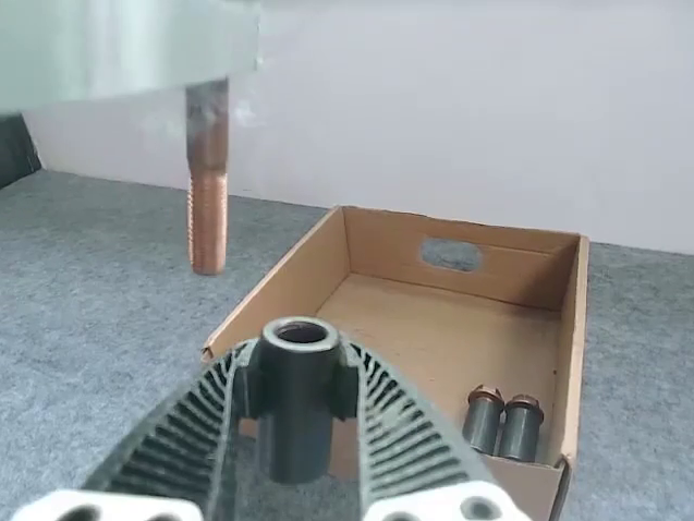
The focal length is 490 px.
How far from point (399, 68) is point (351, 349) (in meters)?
0.366

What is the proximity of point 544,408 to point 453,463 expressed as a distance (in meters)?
0.235

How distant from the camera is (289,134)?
0.509 meters

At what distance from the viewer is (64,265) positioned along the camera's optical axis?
499 mm

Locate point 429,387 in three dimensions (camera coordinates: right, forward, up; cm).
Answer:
(5.3, 31.4, -8.1)

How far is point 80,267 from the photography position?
49.2cm

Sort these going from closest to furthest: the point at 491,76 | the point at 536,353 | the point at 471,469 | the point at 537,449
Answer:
the point at 471,469 < the point at 537,449 < the point at 536,353 < the point at 491,76

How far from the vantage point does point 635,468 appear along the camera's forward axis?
259 millimetres

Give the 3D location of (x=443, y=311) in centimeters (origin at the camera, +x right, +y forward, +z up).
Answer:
(7.4, 37.6, -3.9)

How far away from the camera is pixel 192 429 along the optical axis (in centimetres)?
9.2

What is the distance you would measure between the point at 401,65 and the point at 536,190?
0.163 meters

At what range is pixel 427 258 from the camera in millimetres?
436

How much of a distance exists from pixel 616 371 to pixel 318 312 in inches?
8.15

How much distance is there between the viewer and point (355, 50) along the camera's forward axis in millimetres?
438

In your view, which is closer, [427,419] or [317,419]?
[427,419]

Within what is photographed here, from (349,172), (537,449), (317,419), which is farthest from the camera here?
(349,172)

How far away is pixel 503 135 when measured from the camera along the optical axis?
42.5 centimetres

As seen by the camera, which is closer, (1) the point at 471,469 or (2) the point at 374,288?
(1) the point at 471,469

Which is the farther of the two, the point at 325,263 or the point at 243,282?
the point at 243,282

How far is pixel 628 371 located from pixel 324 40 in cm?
36.0

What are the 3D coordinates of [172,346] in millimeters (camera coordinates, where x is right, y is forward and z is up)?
(-134, 381, -66)

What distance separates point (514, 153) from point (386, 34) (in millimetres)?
151

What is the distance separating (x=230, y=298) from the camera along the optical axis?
16.97 inches
